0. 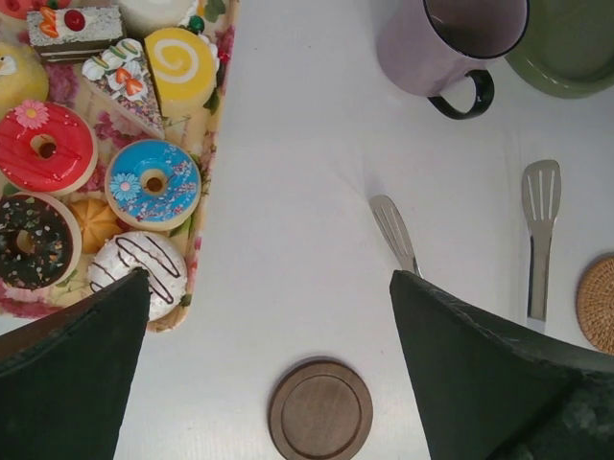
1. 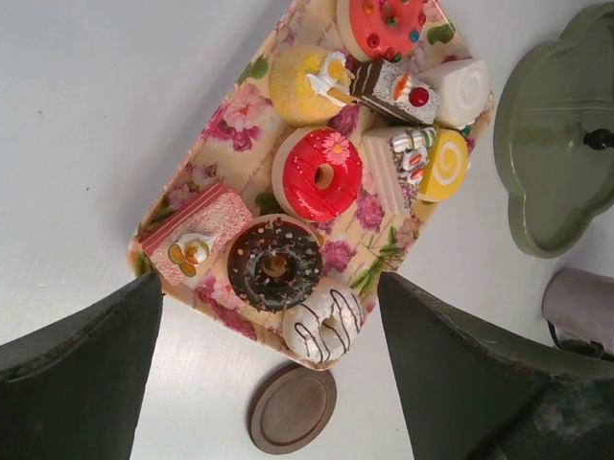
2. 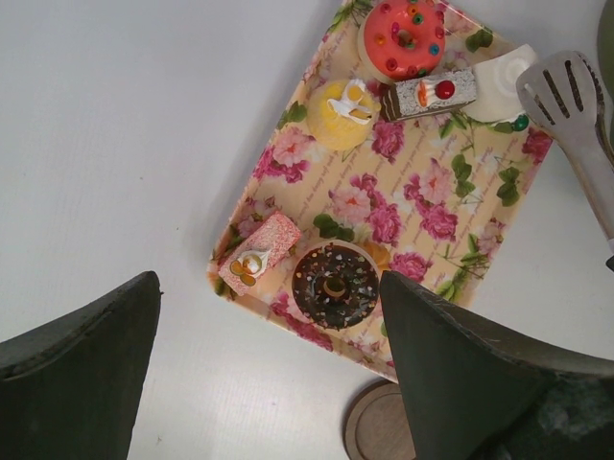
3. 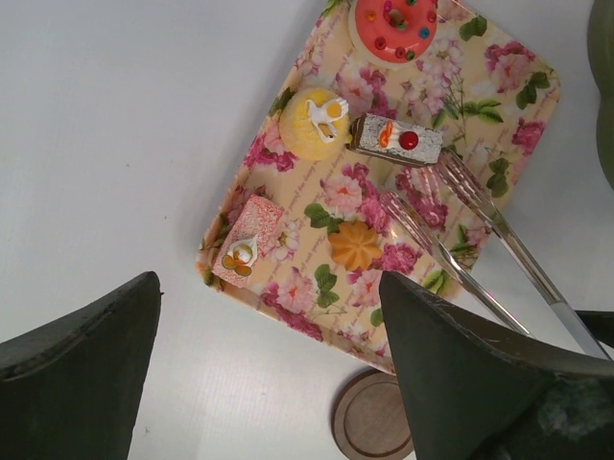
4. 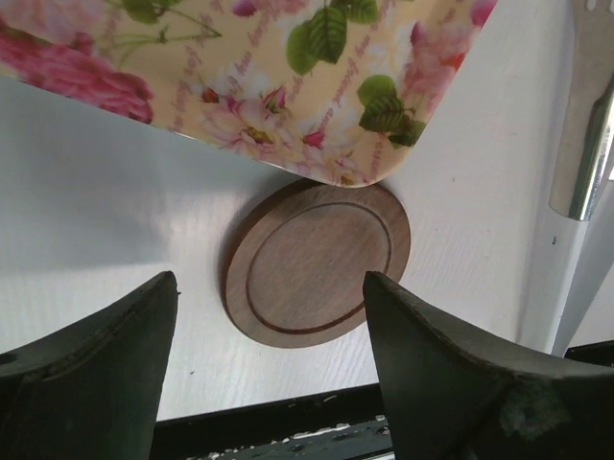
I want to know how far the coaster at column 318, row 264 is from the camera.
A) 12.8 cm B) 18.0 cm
B
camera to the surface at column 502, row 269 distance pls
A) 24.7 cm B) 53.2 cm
A
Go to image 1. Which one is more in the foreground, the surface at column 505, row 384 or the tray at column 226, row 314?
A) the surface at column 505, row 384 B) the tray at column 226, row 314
A
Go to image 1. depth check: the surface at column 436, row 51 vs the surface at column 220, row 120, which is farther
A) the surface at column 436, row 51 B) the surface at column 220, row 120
A
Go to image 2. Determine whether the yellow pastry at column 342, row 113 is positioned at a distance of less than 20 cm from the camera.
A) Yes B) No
B
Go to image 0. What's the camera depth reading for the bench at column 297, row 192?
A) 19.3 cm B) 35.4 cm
B
